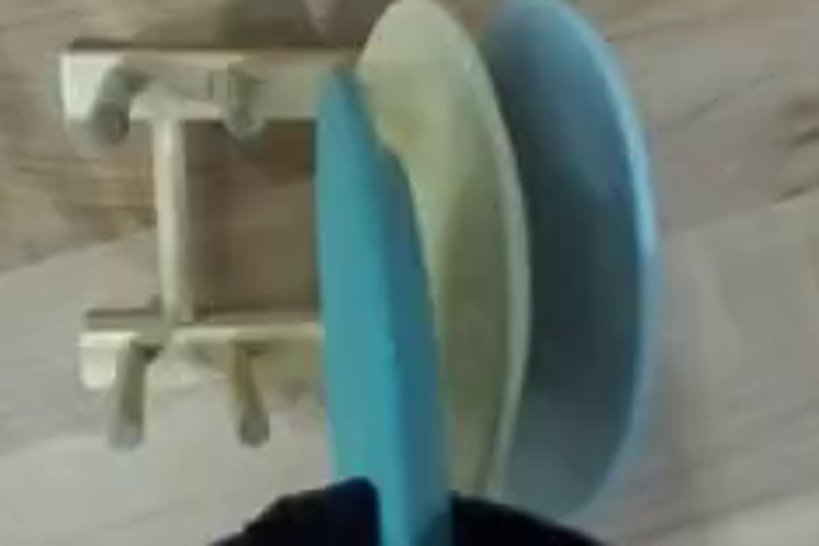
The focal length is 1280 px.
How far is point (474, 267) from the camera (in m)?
0.239
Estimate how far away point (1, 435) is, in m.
0.341
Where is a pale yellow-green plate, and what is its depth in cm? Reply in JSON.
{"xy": [425, 75], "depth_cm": 25.5}
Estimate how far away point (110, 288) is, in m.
0.333
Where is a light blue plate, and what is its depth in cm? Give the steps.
Location: (565, 96)
Opposite edges: (564, 6), (587, 506)
Size in the image = sqrt((587 - 564)^2 + (506 - 6)^2) = 501 px
True size ≈ 9.8 cm
Distance = focal length * true size / size in the image = 1280 * 9.8 / 501 = 25.0 cm
